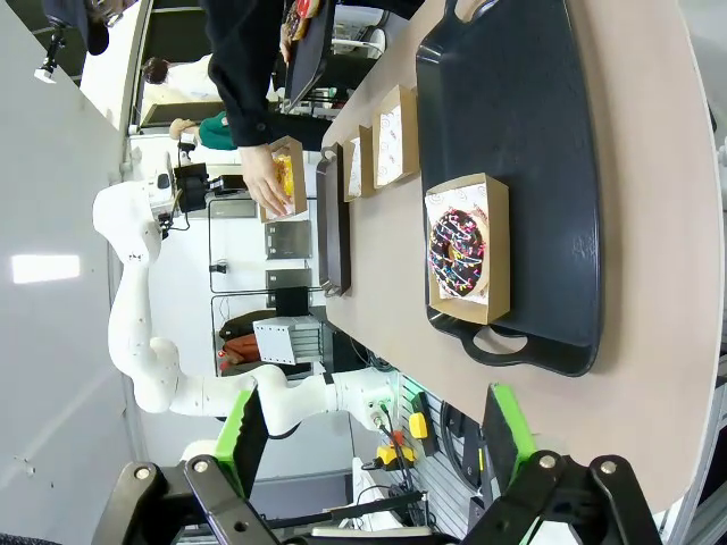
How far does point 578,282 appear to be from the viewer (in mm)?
307

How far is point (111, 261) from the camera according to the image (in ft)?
12.13

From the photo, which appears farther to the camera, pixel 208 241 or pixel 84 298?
pixel 208 241

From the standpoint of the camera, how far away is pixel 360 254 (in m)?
0.92

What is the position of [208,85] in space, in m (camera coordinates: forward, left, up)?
(2.138, 0.930, 1.167)

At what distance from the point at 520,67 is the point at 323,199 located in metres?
0.92

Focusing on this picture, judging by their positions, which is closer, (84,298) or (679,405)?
(679,405)

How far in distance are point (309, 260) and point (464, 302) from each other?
427.5 centimetres

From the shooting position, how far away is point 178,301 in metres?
4.25

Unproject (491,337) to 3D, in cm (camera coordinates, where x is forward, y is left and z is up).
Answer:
(42.5, -13.5, -6.0)

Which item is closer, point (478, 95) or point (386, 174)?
point (478, 95)

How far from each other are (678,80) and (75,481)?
3.65m

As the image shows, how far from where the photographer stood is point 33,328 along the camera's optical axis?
214.9cm

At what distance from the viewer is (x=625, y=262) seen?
26.3 cm

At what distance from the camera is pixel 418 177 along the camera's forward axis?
605mm

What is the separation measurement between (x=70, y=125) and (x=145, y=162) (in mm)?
1504

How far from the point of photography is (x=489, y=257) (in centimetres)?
38.4
